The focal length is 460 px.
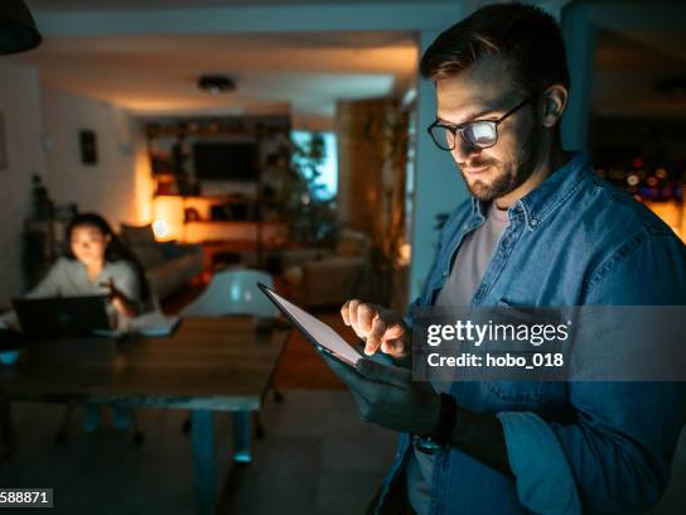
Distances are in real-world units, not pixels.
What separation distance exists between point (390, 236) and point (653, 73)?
2.95 m

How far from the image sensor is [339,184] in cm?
700

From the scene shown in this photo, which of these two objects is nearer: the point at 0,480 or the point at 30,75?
the point at 0,480

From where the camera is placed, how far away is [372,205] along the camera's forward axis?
6.81 metres

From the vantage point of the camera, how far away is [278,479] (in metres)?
2.17

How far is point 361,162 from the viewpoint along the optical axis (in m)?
6.88

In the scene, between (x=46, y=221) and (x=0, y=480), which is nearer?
(x=0, y=480)

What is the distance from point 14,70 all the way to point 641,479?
17.4ft

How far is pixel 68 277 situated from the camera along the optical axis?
7.75 ft

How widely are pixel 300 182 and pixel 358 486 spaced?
5093 mm

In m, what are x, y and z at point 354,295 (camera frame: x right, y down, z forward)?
(0.13, 0.42, 5.03)

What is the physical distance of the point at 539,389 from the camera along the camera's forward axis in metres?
0.71

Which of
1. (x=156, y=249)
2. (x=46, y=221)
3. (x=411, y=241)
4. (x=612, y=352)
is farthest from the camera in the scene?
(x=156, y=249)

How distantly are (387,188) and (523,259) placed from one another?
515cm

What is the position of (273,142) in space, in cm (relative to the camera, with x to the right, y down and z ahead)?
(-120, -198, 780)

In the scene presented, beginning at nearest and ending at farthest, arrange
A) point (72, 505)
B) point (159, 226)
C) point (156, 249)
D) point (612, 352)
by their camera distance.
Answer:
point (612, 352) < point (72, 505) < point (156, 249) < point (159, 226)

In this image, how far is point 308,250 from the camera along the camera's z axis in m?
5.95

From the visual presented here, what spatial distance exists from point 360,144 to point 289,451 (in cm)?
500

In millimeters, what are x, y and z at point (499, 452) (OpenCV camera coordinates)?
(217, 270, 631)

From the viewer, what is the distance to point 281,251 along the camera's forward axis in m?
6.20

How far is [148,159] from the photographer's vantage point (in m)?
8.09

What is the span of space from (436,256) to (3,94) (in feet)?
15.0

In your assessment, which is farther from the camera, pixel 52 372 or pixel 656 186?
pixel 656 186
